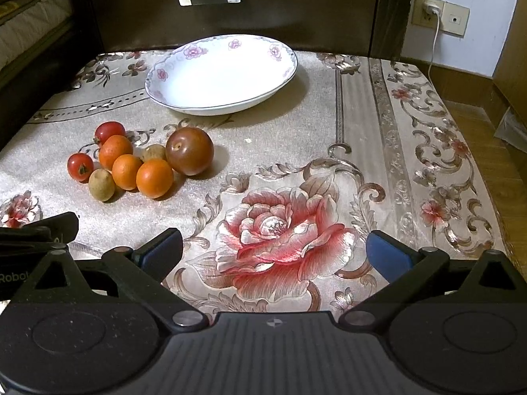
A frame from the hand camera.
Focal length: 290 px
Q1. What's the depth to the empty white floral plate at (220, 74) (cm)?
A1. The camera is 36.1cm from the empty white floral plate at (220, 74).

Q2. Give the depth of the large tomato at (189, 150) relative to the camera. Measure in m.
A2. The large tomato at (189, 150) sits about 0.230m away.

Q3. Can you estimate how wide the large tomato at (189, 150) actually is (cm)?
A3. Roughly 4.1cm.

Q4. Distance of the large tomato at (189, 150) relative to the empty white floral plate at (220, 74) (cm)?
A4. Estimated: 16.7cm.

